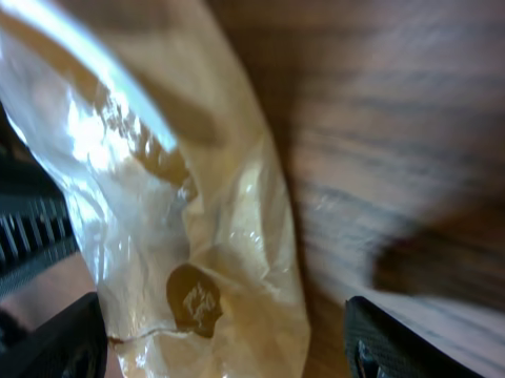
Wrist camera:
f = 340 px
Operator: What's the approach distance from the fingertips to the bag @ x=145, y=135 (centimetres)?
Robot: 1.1 centimetres
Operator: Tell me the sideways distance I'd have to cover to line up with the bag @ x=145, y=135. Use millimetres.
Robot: 22 millimetres to the left
